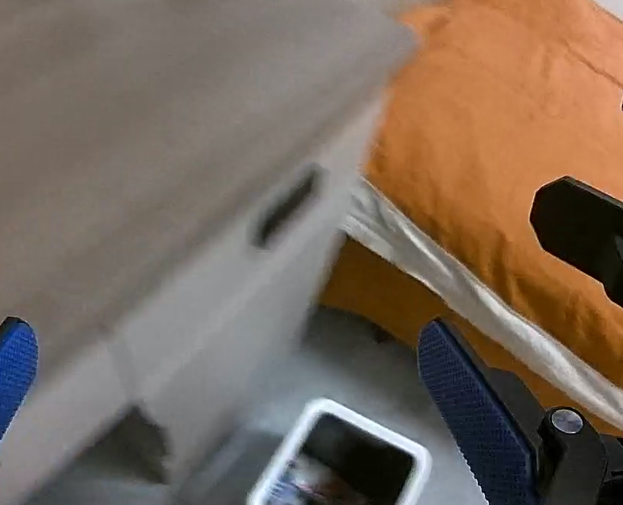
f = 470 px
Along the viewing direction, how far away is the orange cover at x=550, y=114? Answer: The camera is separated from the orange cover at x=550, y=114 by 0.830 m.
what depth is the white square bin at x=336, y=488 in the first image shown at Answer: The white square bin at x=336, y=488 in the first image shown lies at roughly 0.821 m from the camera.
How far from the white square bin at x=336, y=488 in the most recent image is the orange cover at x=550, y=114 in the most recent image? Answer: The 3D distance between the orange cover at x=550, y=114 in the most recent image and the white square bin at x=336, y=488 in the most recent image comes to 0.826 m.
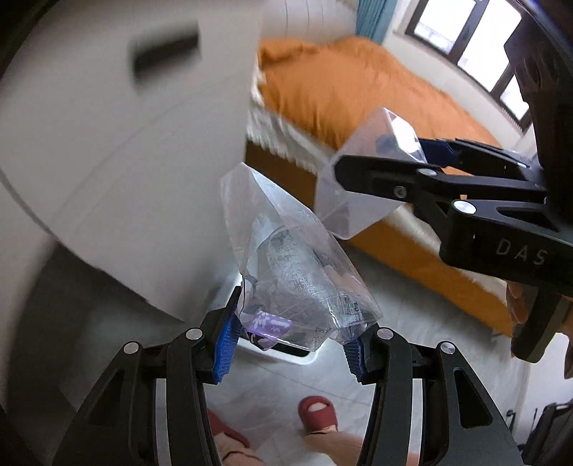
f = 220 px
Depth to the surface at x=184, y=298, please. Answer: The scene depth at the surface at x=184, y=298 is 0.523 m.
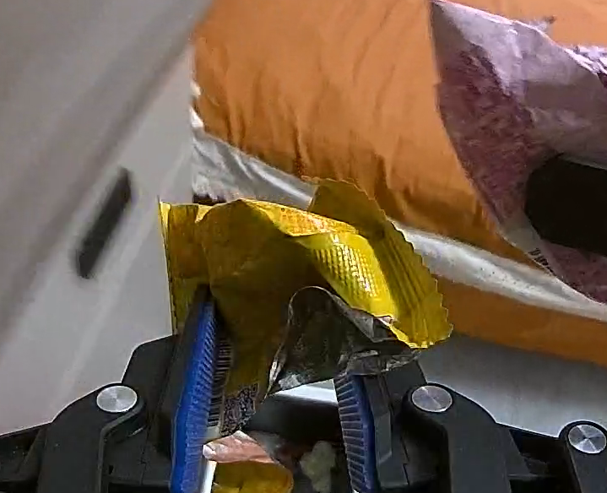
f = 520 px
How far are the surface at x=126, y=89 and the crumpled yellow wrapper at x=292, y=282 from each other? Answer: The distance separating the surface at x=126, y=89 and the crumpled yellow wrapper at x=292, y=282 is roughly 0.211 m.
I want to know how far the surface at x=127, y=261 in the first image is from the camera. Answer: The camera sees the surface at x=127, y=261 in the first image at a depth of 0.181 m.
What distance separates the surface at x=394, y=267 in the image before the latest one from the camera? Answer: The depth of the surface at x=394, y=267 in the image before the latest one is 0.702 m.
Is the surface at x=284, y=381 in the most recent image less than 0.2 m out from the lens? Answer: Yes
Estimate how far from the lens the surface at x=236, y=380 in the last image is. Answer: Looking through the camera, the surface at x=236, y=380 in the last image is about 0.106 m away.
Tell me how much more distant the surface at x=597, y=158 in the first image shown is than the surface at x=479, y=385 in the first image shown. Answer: Depth-wise, the surface at x=597, y=158 in the first image shown exceeds the surface at x=479, y=385 in the first image shown by 0.694 m.
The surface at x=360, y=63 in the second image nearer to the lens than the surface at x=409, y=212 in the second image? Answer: No
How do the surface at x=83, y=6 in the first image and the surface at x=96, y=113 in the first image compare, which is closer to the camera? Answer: Of the surface at x=83, y=6 in the first image and the surface at x=96, y=113 in the first image, the one in front from the camera's view is the surface at x=96, y=113 in the first image.
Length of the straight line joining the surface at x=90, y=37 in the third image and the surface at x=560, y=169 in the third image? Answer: The 3D distance between the surface at x=90, y=37 in the third image and the surface at x=560, y=169 in the third image comes to 0.287 m.
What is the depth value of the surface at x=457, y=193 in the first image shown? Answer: Measured from the camera, the surface at x=457, y=193 in the first image shown is 0.663 m away.
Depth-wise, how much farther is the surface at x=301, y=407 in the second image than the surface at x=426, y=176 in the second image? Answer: The surface at x=301, y=407 in the second image is more remote from the camera than the surface at x=426, y=176 in the second image by 0.488 m.
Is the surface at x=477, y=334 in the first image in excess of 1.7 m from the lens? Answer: No
